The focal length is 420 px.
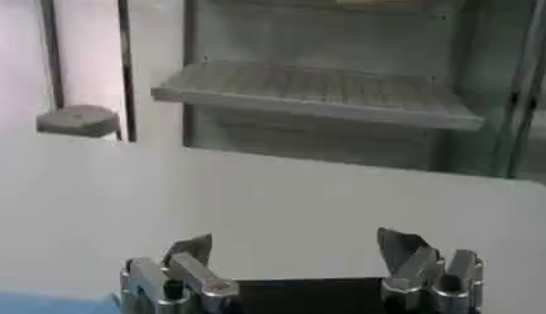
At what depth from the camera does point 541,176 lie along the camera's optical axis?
143.3 centimetres

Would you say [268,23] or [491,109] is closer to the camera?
[491,109]

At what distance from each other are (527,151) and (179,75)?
118.6 centimetres

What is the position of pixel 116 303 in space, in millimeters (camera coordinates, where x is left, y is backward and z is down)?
(124, -341, 116)

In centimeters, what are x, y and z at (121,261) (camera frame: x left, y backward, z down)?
(13.8, -39.0, 9.5)

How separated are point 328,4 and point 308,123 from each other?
0.404m

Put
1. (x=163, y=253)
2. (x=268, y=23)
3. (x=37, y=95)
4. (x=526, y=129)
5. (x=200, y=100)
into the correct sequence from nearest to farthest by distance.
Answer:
(x=163, y=253) < (x=526, y=129) < (x=200, y=100) < (x=268, y=23) < (x=37, y=95)

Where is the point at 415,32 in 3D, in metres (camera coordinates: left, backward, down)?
(-0.467, -1.366, -0.408)

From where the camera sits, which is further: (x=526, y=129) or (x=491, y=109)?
(x=491, y=109)

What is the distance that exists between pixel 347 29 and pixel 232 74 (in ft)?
1.355

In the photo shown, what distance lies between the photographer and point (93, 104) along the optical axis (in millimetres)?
1917

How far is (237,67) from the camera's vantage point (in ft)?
4.748

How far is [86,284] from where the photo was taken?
1.185ft

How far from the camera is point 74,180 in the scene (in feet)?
1.732

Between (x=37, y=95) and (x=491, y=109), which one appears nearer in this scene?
(x=491, y=109)

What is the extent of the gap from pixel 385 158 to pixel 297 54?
1.590 feet

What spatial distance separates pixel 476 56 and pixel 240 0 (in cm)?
79.3

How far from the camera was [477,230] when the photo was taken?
0.467 m

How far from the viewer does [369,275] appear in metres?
0.387

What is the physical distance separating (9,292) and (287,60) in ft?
4.047

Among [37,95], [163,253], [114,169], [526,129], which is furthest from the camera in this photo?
[37,95]

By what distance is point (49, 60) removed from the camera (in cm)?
186.4

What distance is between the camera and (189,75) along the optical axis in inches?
51.67
